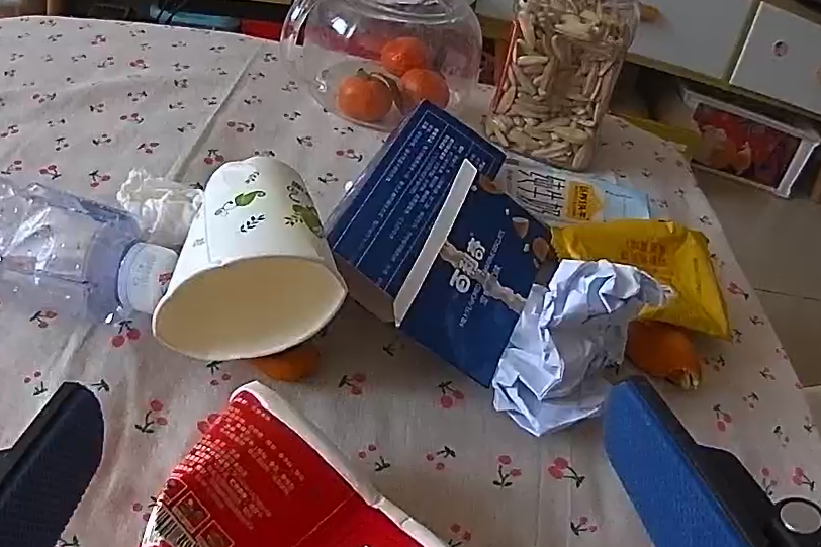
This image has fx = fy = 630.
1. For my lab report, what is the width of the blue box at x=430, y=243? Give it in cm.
Looks like 9.8 centimeters.
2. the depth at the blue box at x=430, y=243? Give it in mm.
284 millimeters or so.
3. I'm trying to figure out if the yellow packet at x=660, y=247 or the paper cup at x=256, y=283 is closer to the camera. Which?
The paper cup is in front.
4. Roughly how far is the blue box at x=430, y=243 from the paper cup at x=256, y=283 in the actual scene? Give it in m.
It comes to 0.086 meters.
